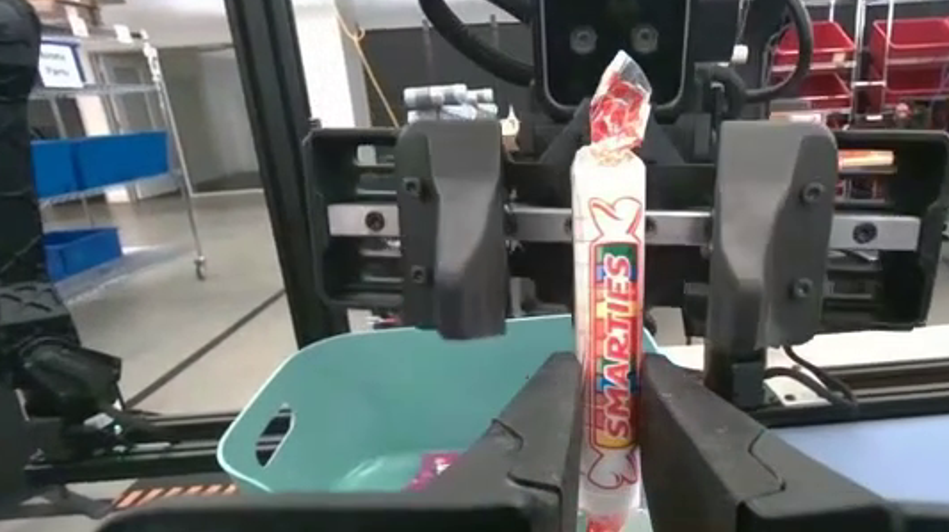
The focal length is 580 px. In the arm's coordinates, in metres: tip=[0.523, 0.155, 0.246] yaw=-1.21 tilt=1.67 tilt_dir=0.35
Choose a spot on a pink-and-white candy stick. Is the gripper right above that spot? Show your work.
Pink-and-white candy stick: pixel (611, 257)
Where the gripper would land: (616, 372)
Error right in the image: about 0.001 m
Error up in the image: about -0.005 m, ignoring height (the point only appears above the landing spot because of the viewpoint)
Image right, in the arm's axes = (cos(yaw), sin(yaw)) = (cos(-1.21), sin(-1.21)) = (0.353, -0.936)
Image up, in the arm's axes = (-sin(yaw), cos(yaw)) = (0.936, 0.353)
Move = error right * image right + error up * image up = 0.001 * (0.353, -0.936) + (-0.005) * (0.936, 0.353) = (-0.004, -0.003) m
Target = tip + move = (0.523, 0.155) + (-0.004, -0.003) = (0.519, 0.152) m
Distance to move = sqrt((-0.004)^2 + (-0.003)^2) = 0.005 m
Lined up (within 0.02 m)? 0.005 < 0.02, so yes
